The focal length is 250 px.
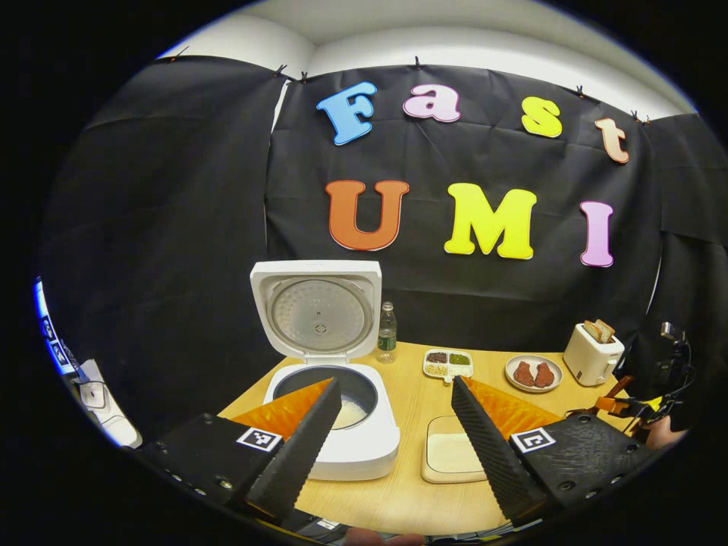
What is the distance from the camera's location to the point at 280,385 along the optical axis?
15.60 inches

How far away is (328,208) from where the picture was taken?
0.90 metres

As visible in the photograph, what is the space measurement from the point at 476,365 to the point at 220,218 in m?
1.04

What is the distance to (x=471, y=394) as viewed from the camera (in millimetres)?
109

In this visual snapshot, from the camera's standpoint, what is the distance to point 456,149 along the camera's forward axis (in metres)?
0.72

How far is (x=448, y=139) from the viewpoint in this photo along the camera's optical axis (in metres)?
0.72

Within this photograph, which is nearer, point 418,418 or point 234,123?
point 418,418

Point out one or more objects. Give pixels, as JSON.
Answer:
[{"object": "pale wooden table", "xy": [407, 493]}, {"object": "white square rice cooker", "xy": [363, 445]}]

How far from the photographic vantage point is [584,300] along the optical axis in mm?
630

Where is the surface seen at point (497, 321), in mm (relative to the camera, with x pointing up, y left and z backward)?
(-206, -487, -781)

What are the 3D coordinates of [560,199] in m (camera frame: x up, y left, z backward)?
(0.318, -0.702, -0.626)

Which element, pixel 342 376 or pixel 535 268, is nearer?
pixel 342 376

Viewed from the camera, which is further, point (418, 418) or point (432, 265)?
point (432, 265)

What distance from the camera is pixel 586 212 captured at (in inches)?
22.84

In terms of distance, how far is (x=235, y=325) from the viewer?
0.85 m

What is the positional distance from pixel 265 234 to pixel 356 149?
0.53 meters

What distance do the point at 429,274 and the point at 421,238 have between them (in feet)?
0.50

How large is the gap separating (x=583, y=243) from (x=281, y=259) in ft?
3.95
